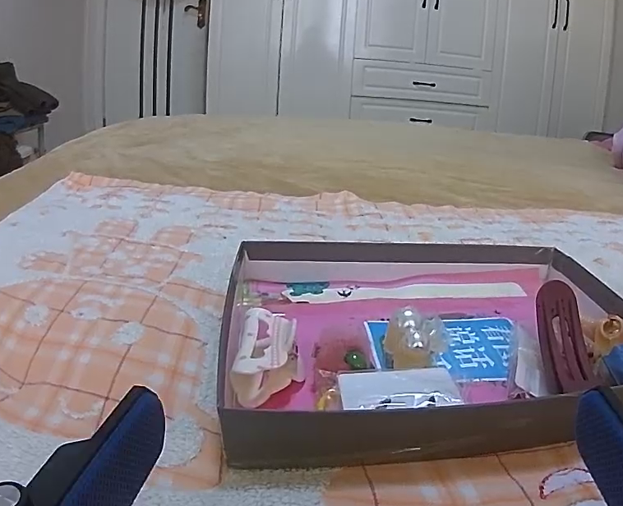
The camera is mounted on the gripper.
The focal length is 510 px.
Operator: What depth would a depth sensor at the camera report for the pale pink-white hair clip at pixel (262, 344)? Answer in centimeters. Digits only.
Robot: 30.4
Operator: In this picture, how far from the camera is the orange-and-white fleece blanket at pixel (120, 324)? Answer in centimeters. Digits only.
Robot: 35.7
Operator: Give me the range from the camera to the blue booklet at pixel (478, 348). Answer in centimeters. Digits only.
Robot: 34.9
Operator: What's the distance to the spot at pixel (512, 163) from the camera position? Answer in centimeters. Digits only.
Robot: 116.5
Operator: How far is the shallow brown cardboard box at pixel (416, 444) from me, looking through this camera? Answer in centimeters. Digits only.
Robot: 24.3
